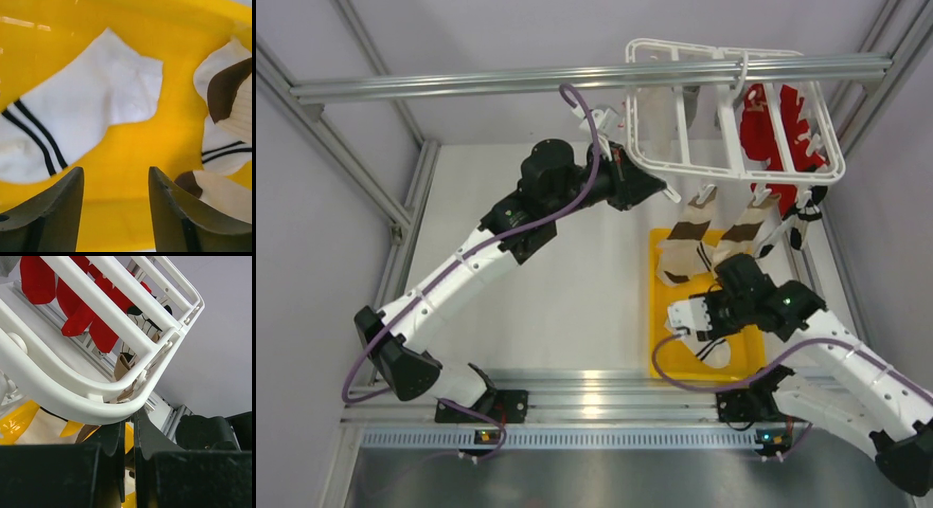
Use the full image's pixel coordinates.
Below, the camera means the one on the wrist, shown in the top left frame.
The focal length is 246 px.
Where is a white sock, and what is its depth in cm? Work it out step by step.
Location: (72, 111)
Endpoints: (44, 81), (95, 145)
Span in the image = sqrt((95 - 44)**2 + (145 - 81)**2) = 82 px
Actual span ~ 8.2 cm
Depth = focal length * actual span / span in the image = 246 * 8.2 / 82 = 24.6 cm
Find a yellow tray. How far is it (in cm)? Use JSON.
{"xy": [172, 36], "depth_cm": 23.6}
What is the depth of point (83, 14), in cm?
20.2
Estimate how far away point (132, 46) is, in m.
0.228
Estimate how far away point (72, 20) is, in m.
0.202
